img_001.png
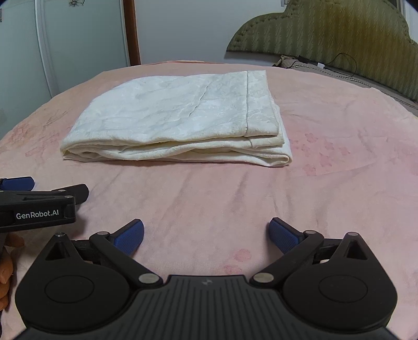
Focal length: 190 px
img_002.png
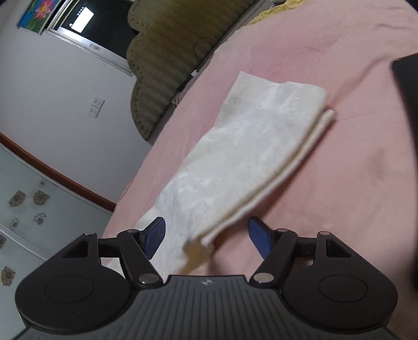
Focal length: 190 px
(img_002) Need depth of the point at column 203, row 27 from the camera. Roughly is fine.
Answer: About 112 cm.
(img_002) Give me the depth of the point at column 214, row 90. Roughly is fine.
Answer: About 40 cm.
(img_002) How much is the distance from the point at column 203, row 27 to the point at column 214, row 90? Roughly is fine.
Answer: About 116 cm.
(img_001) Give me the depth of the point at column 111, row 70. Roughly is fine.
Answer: About 63 cm.
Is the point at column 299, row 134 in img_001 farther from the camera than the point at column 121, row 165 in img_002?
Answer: No.
